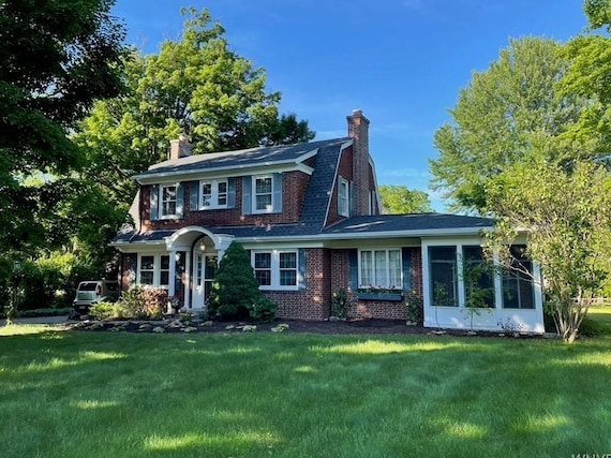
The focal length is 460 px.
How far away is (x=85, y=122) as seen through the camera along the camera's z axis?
26590 millimetres

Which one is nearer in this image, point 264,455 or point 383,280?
point 264,455

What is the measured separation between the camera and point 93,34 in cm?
1087

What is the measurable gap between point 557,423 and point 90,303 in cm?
1896

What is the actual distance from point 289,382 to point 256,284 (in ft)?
28.9

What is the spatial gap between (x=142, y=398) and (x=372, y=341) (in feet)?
18.6

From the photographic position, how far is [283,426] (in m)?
4.74

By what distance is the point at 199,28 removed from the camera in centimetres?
3017

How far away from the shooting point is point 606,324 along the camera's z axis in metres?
14.5

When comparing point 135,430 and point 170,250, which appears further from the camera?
point 170,250

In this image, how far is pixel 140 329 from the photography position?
44.5 ft

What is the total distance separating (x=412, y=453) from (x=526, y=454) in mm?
987

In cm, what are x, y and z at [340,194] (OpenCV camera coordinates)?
(137, -136, 1801)

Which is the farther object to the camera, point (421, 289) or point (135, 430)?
point (421, 289)

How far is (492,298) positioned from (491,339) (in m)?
2.13

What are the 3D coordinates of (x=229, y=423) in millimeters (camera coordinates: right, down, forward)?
(-785, 2010, 4779)

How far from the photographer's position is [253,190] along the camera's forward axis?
17364mm

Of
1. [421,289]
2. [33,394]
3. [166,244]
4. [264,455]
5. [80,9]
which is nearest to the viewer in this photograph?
[264,455]

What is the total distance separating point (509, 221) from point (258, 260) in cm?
873

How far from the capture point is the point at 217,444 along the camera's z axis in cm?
418

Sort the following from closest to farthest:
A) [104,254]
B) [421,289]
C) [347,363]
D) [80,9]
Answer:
[347,363], [80,9], [421,289], [104,254]

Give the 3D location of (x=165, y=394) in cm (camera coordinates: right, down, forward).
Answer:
(-183, 216, 601)

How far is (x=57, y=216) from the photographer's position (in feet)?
36.3
